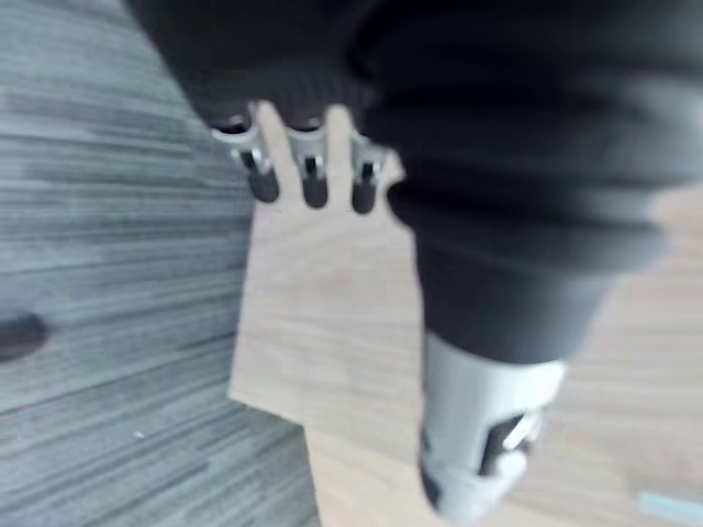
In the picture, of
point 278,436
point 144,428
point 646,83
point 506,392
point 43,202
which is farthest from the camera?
point 278,436

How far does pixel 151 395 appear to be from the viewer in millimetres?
545

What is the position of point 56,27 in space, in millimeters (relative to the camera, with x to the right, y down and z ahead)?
(-470, -377, 502)

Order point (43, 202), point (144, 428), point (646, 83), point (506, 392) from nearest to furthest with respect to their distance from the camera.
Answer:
point (646, 83), point (506, 392), point (43, 202), point (144, 428)

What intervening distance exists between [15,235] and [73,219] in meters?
0.07

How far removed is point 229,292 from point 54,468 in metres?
0.35

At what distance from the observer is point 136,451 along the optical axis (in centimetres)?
52.3

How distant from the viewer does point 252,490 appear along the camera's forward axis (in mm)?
644

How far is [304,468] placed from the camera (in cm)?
73.0

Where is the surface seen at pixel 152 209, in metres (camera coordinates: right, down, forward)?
(-0.358, -0.108, 0.573)

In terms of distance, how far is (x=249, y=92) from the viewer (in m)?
0.07

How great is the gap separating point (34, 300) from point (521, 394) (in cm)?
62.4

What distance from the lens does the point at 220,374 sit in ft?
2.05

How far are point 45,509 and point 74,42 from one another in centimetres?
69.1

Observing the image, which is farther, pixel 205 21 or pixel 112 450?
pixel 112 450

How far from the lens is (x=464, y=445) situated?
2.84 inches

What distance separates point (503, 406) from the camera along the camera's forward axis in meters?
0.06

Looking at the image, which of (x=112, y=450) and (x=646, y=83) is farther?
(x=112, y=450)

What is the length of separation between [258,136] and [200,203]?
55.5 centimetres

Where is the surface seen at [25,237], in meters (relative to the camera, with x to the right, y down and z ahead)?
(-0.464, -0.047, 0.458)

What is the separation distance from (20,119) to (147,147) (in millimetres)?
161

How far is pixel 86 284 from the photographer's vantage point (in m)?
0.50

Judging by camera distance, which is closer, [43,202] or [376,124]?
[376,124]
